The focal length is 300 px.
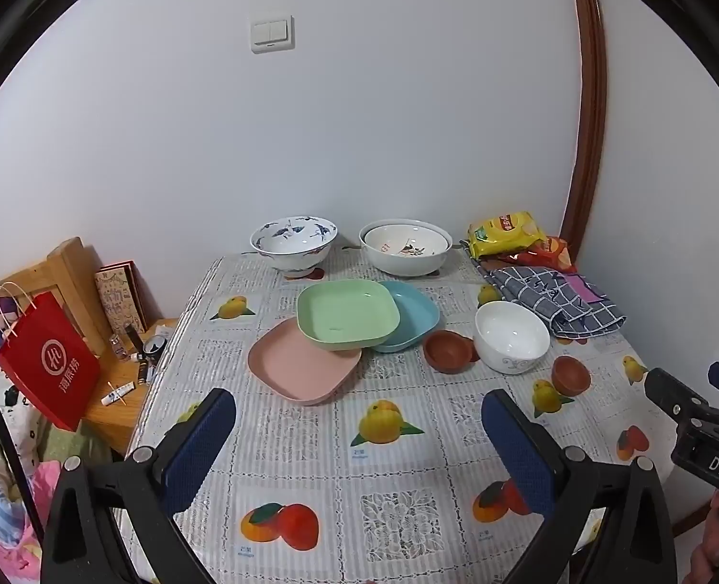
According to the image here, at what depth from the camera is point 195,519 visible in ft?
0.690

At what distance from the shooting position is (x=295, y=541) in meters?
0.208

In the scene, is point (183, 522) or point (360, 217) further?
point (360, 217)

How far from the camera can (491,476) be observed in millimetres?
262

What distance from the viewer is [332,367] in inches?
15.85

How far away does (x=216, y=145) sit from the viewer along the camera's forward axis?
547 mm

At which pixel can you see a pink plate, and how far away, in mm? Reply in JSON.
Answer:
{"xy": [302, 365], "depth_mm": 405}

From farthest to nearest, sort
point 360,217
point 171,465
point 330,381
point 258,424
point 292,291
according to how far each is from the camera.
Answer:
point 360,217 > point 292,291 > point 330,381 > point 258,424 > point 171,465

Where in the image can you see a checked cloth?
(555,298)

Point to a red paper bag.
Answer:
[48,363]

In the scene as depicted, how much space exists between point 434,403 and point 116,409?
2.284ft

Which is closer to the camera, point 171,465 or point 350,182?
point 171,465

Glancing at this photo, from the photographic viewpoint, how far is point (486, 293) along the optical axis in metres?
0.544

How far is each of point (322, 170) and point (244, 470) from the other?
58.6cm

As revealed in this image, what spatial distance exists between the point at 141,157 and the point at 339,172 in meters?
0.503

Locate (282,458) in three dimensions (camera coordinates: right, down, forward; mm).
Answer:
(-88, 189, 288)

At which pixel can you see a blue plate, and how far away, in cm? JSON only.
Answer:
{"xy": [414, 317], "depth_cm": 48.2}

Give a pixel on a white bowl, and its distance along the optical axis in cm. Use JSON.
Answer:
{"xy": [511, 336], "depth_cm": 42.4}

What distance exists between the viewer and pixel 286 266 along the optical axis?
21.49 inches

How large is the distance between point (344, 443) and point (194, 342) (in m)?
0.305

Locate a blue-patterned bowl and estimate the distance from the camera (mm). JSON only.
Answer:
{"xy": [294, 241], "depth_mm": 657}

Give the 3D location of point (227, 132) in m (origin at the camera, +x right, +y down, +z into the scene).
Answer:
(-0.288, -0.357, 0.535)

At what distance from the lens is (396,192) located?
2.161 ft
